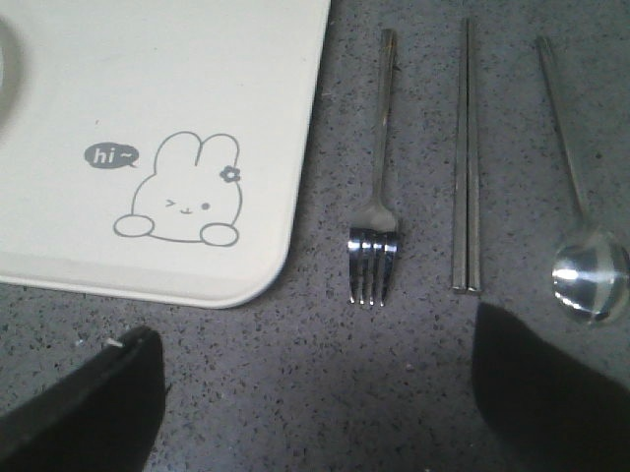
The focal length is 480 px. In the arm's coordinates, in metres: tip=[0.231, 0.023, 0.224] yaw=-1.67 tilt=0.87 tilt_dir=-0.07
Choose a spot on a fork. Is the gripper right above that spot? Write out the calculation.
Fork: pixel (372, 243)
Spot straight below the gripper: (334, 420)
Error right in the image ≈ 0.023 m
Error up in the image ≈ 0.084 m
Image right, in the arm's axes = (cos(yaw), sin(yaw)) = (cos(-1.67), sin(-1.67)) = (-0.099, -0.995)
Image up, in the arm's axes = (-sin(yaw), cos(yaw)) = (0.995, -0.099)
Move = error right · image right + error up · image up = 0.023 · (-0.099, -0.995) + 0.084 · (0.995, -0.099) = (0.081, -0.031) m
Target = tip + move = (0.231, 0.023) + (0.081, -0.031) = (0.312, -0.008) m
Length of the move = √(0.081² + (-0.031)²) = 0.087 m
Lined up (within 0.02 m)? 0.087 ≥ 0.02, so no
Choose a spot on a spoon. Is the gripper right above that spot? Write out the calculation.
Spoon: pixel (592, 265)
Spot straight below the gripper: (334, 420)
Error right in the image ≈ 0.130 m
Error up in the image ≈ 0.070 m
Image right, in the arm's axes = (cos(yaw), sin(yaw)) = (cos(-1.67), sin(-1.67)) = (-0.099, -0.995)
Image up, in the arm's axes = (-sin(yaw), cos(yaw)) = (0.995, -0.099)
Move = error right · image right + error up · image up = 0.130 · (-0.099, -0.995) + 0.070 · (0.995, -0.099) = (0.057, -0.136) m
Target = tip + move = (0.231, 0.023) + (0.057, -0.136) = (0.288, -0.113) m
Length of the move = √(0.057² + (-0.136)²) = 0.147 m
Lined up (within 0.02 m)? 0.147 ≥ 0.02, so no
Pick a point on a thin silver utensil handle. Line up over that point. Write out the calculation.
Thin silver utensil handle: pixel (388, 36)
Spot straight below the gripper: (334, 420)
Error right in the image ≈ 0.042 m
Error up in the image ≈ 0.231 m
Image right, in the arm's axes = (cos(yaw), sin(yaw)) = (cos(-1.67), sin(-1.67)) = (-0.099, -0.995)
Image up, in the arm's axes = (-sin(yaw), cos(yaw)) = (0.995, -0.099)
Move = error right · image right + error up · image up = 0.042 · (-0.099, -0.995) + 0.231 · (0.995, -0.099) = (0.226, -0.065) m
Target = tip + move = (0.231, 0.023) + (0.226, -0.065) = (0.457, -0.042) m
Length of the move = √(0.226² + (-0.065)²) = 0.235 m
Lined up before the move (within 0.02 m)? 0.235 ≥ 0.02, so no
